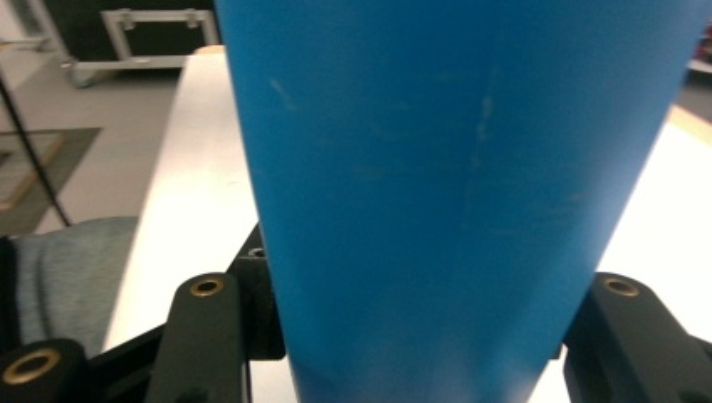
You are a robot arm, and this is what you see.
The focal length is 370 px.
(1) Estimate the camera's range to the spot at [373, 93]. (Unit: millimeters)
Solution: about 37 mm
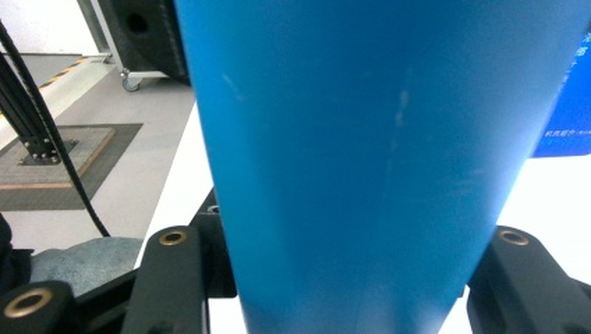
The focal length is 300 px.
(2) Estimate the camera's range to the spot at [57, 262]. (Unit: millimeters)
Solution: about 293 mm
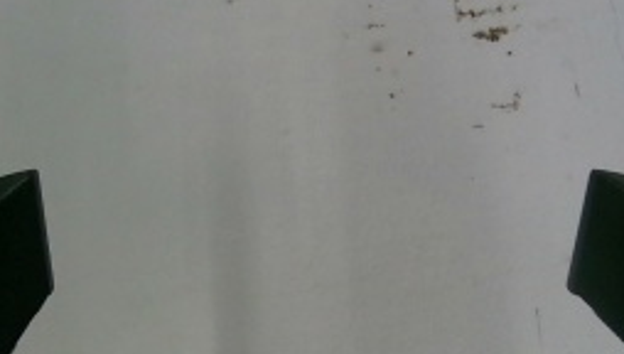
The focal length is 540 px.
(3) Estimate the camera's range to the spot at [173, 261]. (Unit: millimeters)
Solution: about 215 mm
